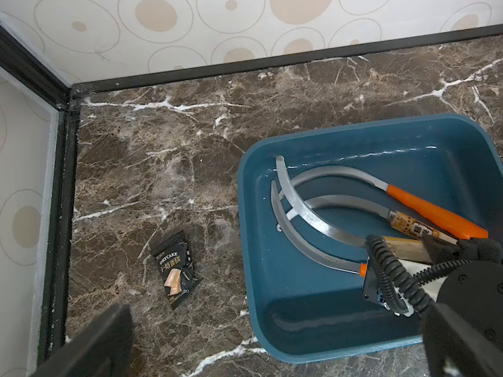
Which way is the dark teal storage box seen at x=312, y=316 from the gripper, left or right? right
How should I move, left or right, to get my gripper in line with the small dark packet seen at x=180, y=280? left
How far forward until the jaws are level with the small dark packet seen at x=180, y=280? 209 mm
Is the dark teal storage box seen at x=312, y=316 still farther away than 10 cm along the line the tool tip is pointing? yep
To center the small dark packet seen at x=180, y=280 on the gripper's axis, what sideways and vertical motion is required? left by 126 mm; down by 223 mm
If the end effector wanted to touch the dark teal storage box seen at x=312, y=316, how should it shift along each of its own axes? right by 45 mm; down by 263 mm; forward by 189 mm
